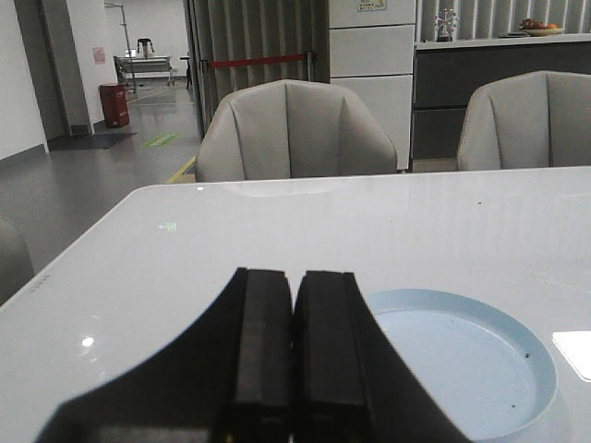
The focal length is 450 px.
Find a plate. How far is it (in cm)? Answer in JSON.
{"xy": [462, 359], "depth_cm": 38.9}
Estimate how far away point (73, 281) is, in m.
0.56
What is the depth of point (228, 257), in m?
0.60
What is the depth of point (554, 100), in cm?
107.0
